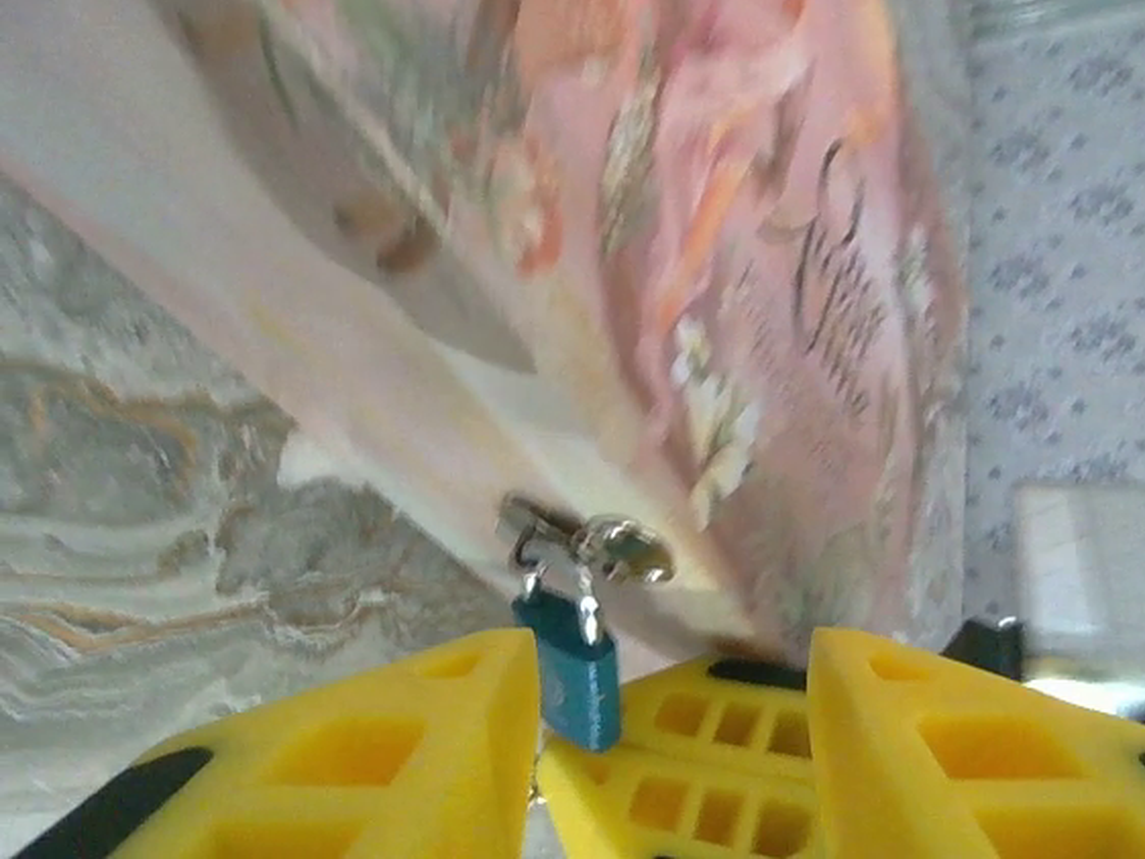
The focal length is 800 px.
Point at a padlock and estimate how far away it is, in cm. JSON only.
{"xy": [577, 650], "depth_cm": 15.0}
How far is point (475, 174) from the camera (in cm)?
10.0
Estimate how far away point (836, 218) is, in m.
0.20
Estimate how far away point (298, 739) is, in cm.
6.7
